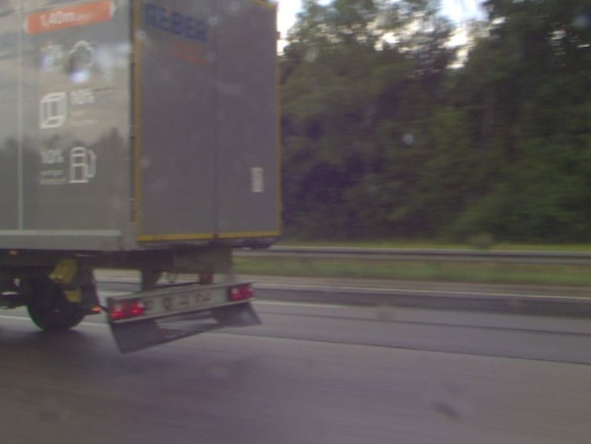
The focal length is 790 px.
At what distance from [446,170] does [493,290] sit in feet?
39.3

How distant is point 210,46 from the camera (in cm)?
698

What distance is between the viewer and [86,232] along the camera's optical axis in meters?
7.78

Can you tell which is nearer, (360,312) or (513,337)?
(513,337)

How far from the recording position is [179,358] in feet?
28.5

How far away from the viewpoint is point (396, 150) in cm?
3229

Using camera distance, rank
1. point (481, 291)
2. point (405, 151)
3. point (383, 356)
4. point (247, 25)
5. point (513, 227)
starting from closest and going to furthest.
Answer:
1. point (247, 25)
2. point (383, 356)
3. point (481, 291)
4. point (513, 227)
5. point (405, 151)

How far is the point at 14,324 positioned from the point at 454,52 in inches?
1172

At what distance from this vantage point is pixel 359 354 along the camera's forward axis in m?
8.90

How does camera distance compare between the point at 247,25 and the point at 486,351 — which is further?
the point at 486,351

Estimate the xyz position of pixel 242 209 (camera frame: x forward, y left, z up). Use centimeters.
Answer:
(743, 49, 11)

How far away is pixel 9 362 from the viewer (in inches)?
332

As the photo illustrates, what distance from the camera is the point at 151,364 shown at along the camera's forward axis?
7.90 meters

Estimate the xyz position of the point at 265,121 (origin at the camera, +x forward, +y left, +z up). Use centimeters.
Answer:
(772, 29, 94)

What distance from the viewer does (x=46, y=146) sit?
26.4ft

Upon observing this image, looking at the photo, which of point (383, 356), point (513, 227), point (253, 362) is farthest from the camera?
point (513, 227)

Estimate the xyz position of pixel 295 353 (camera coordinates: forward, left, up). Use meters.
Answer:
(8.86, 0.00, -1.40)

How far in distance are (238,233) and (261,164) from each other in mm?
722

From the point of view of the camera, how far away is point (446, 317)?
12.3 metres

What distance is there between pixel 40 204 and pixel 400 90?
30483 millimetres

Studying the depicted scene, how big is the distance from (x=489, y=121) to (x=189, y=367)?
28.2m

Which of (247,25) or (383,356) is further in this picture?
(383,356)

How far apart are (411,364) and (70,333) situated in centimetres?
482
